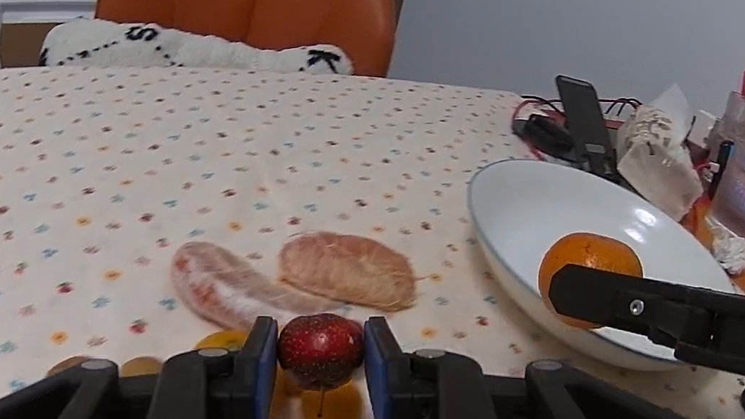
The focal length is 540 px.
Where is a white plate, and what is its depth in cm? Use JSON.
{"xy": [522, 204], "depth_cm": 35.7}
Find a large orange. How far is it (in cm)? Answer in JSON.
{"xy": [602, 253], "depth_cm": 18.3}
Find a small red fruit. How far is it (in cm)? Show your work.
Pixel: (319, 350)
Edges: (320, 314), (320, 389)
Span in pixels = 389 − 314 = 75 px
Physical span ≈ 2.1 cm
Distance from the camera = focal length × physical span ÷ span in pixels = 540 × 2.1 ÷ 75 = 15.1 cm
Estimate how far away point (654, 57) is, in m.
0.914
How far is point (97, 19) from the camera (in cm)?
73.1
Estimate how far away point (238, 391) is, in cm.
10.2
